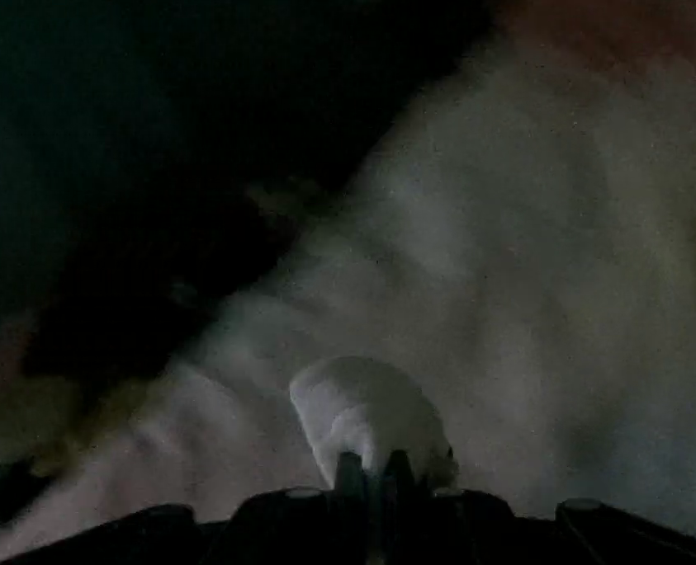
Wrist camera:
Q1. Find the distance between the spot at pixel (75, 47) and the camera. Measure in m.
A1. 1.314

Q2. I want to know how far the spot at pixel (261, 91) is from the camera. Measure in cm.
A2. 156.4

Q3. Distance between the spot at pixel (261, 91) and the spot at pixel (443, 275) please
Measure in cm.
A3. 125.9

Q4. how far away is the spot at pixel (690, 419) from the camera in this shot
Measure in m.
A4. 0.263

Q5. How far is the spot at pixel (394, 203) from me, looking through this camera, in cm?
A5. 56.3

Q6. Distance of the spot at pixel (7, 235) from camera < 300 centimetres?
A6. yes

